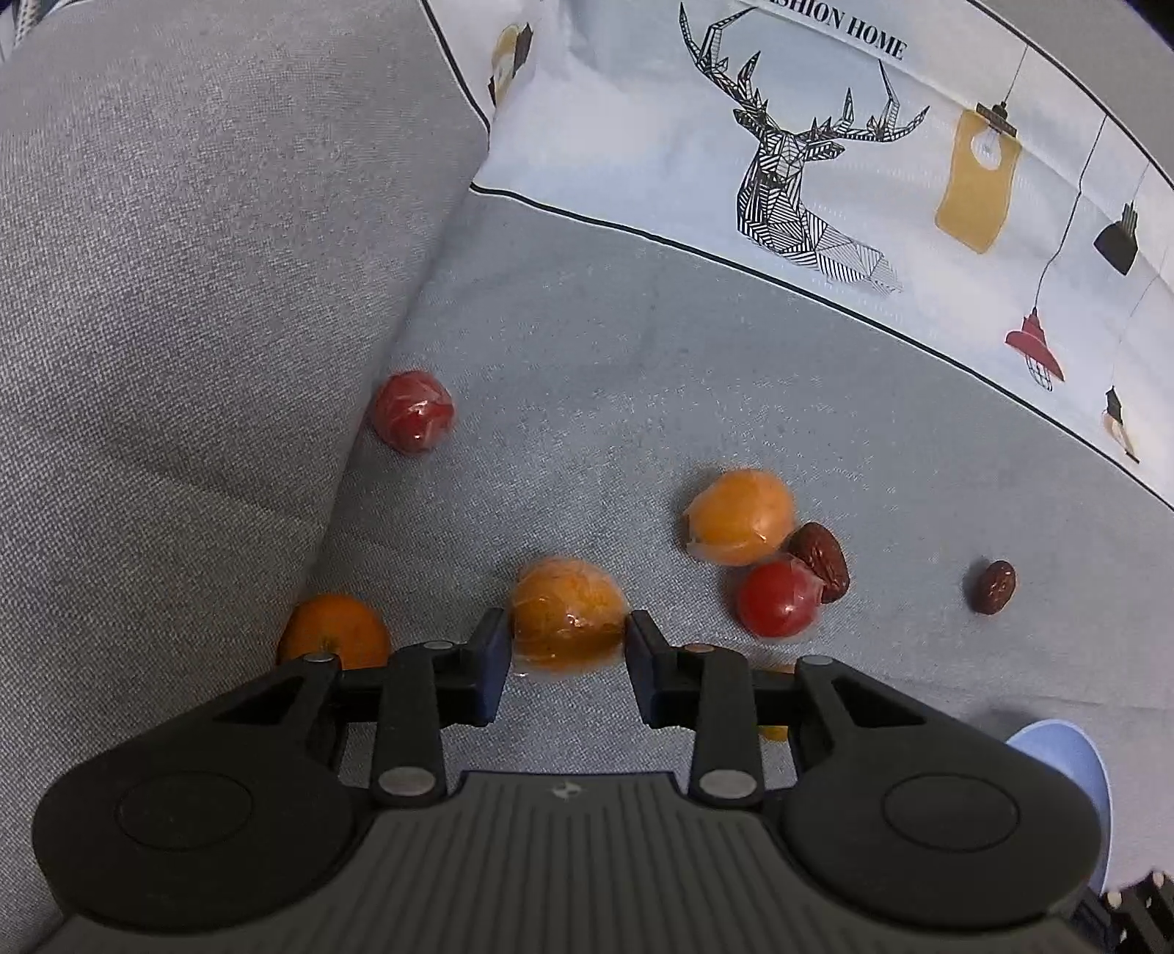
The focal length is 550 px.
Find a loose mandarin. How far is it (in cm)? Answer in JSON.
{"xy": [334, 632], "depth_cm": 15.7}
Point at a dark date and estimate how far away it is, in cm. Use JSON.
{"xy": [822, 551], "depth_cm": 20.5}
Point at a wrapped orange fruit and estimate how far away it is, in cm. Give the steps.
Pixel: (569, 613)
Edges: (568, 558), (568, 674)
Size in the image = 674 - 558 = 116 px
Real size ≈ 3.5 cm
Depth = focal length × real size / size in the image = 550 × 3.5 / 116 = 16.6 cm
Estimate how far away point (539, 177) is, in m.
0.289
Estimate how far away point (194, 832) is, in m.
0.043
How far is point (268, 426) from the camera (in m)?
0.145
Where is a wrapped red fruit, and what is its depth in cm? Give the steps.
Pixel: (412, 412)
Edges: (383, 442), (439, 381)
Size in the image = √((439 - 383)² + (442 - 381)²) = 83 px
Real size ≈ 3.2 cm
Depth = focal length × real size / size in the image = 550 × 3.2 / 83 = 21.2 cm
